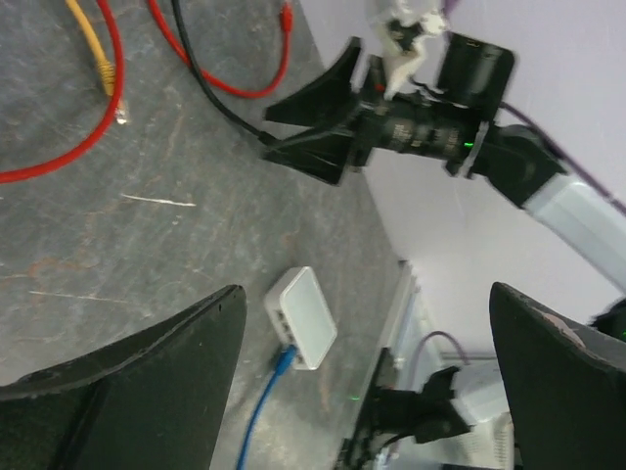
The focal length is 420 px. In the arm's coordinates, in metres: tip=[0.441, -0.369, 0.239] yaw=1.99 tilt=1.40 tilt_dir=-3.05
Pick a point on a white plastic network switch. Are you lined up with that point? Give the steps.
White plastic network switch: at (295, 303)
Going straight down, the gripper lands at: (37, 327)
Offset right in the picture ~ 0.233 m
Offset up in the picture ~ 0.048 m
Picture right, in the arm's axes = (cos(yaw), sin(yaw)) = (cos(1.99), sin(1.99)) = (-0.407, 0.913)
Picture up, in the arm's axes = (-sin(yaw), cos(yaw)) = (-0.913, -0.407)
Move = offset right * picture right + offset up * picture up = 0.233 * (-0.407, 0.913) + 0.048 * (-0.913, -0.407) = (-0.139, 0.193) m
Target = tip + move = (0.441, -0.369) + (-0.139, 0.193) = (0.302, -0.176) m
Length of the move = sqrt((-0.139)**2 + 0.193**2) = 0.238 m
Lined up (within 0.02 m)? 0.238 >= 0.02, so no
